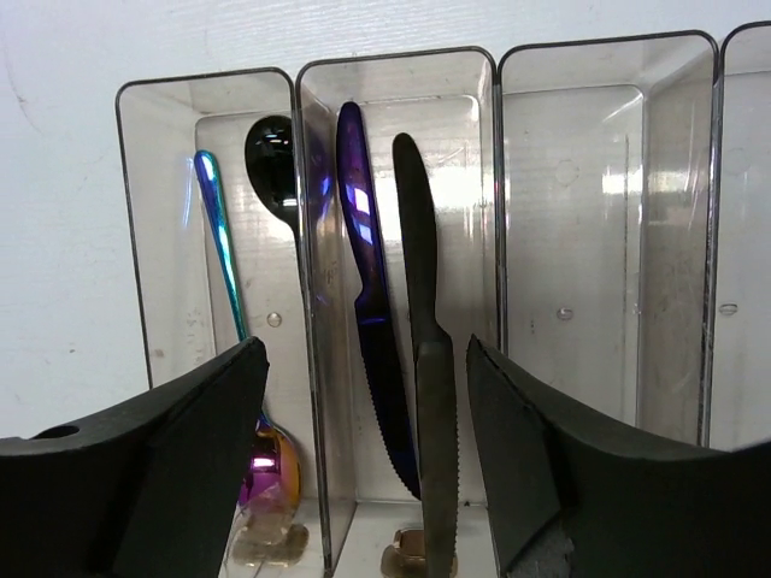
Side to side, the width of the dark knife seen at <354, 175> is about 1.8 cm.
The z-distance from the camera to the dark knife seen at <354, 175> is 23.8 cm.
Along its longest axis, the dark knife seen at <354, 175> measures 20.0 cm.
